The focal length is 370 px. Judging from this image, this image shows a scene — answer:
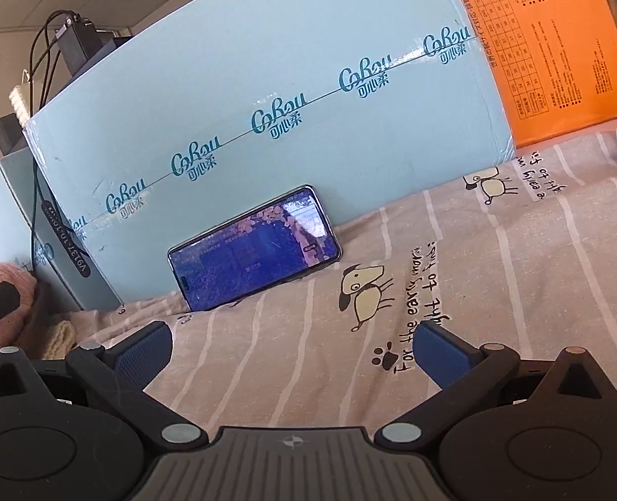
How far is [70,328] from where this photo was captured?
404mm

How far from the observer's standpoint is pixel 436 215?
31.0 cm

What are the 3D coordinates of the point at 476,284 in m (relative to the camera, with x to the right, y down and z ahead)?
(0.096, 0.020, 0.198)

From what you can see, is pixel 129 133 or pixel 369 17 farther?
pixel 129 133

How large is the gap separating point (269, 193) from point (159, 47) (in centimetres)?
17.5

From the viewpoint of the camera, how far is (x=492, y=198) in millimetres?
293

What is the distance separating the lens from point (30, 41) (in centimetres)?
221.5

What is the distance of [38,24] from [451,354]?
3790 mm

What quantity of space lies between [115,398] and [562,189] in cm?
33.3

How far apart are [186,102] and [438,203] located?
0.810 ft

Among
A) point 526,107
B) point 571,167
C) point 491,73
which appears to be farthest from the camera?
point 526,107

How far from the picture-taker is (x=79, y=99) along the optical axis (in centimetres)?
30.4

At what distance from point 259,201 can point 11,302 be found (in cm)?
23.4

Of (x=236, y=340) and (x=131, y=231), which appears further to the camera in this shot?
(x=131, y=231)

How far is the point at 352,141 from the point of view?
0.331 metres

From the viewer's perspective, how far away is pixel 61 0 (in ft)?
6.936

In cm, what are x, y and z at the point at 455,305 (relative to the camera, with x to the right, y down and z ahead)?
(8.2, 3.1, 19.8)

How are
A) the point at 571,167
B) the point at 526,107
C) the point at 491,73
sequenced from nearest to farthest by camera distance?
the point at 571,167, the point at 491,73, the point at 526,107

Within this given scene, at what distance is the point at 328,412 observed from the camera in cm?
17.3

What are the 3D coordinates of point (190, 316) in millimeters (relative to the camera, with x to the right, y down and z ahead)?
(-107, 60, 326)

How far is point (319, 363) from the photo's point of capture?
21.3 centimetres

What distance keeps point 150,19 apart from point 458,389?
482.0 centimetres

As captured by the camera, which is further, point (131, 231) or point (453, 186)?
point (131, 231)
